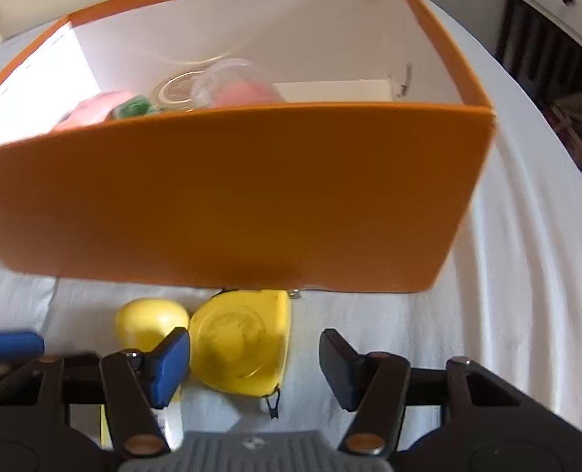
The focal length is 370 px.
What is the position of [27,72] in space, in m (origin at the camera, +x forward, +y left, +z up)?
(0.229, 0.209, 0.136)

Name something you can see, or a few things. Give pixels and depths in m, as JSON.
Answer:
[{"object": "bed", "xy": [552, 289], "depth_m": 0.190}]

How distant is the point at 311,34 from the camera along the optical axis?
0.939 feet

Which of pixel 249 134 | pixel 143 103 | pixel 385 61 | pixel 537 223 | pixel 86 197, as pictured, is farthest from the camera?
pixel 385 61

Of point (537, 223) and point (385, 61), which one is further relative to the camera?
point (385, 61)

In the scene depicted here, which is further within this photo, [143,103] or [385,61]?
[385,61]

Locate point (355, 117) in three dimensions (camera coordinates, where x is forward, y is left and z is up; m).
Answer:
(0.112, -0.021, 0.037)

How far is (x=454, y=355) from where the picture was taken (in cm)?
17.9

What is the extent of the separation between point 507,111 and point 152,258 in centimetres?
33.2

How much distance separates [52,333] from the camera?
0.198 m

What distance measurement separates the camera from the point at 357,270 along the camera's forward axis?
186mm

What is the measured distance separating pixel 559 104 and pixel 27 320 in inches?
45.05

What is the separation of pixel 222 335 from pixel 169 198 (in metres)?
0.061

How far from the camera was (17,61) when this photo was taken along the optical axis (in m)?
0.214

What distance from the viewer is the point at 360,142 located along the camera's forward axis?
0.121m

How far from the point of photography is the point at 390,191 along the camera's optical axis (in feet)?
0.454

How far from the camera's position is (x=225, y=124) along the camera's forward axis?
0.117 metres

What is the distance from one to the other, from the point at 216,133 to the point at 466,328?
6.34 inches
